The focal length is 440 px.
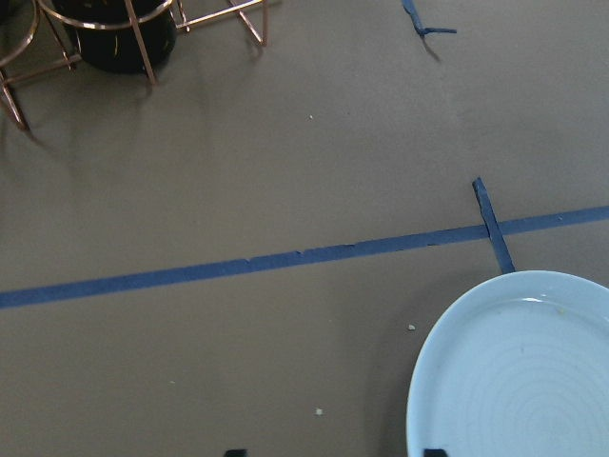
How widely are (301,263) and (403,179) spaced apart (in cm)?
9.5

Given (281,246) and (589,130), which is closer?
(281,246)

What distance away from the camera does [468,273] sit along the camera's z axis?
285 millimetres

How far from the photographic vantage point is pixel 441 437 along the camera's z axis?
0.240 metres

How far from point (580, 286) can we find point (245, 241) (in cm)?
20.5

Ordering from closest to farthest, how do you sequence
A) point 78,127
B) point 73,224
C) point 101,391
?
point 101,391 → point 73,224 → point 78,127

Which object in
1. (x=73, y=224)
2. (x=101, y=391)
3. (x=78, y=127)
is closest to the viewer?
(x=101, y=391)

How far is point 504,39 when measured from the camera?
1.216ft

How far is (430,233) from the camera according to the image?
0.292 meters

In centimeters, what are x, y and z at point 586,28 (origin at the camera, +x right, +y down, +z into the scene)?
(25.0, -18.0, 39.0)

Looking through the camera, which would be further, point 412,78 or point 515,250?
point 412,78

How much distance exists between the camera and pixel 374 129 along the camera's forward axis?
1.044 feet

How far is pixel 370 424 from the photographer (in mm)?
243

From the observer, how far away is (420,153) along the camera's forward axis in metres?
0.315

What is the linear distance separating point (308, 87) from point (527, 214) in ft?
0.589

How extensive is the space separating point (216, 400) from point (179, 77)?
0.716 ft

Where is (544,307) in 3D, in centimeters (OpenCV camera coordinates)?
(14.8, 4.7, 27.3)

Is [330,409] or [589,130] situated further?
[589,130]

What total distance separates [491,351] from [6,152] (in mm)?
321

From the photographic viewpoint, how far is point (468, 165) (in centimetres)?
31.7

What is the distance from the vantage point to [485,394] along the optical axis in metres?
0.252

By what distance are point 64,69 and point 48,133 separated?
5.2 centimetres

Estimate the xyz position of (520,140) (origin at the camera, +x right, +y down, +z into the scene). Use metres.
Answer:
(0.161, -0.068, 0.331)
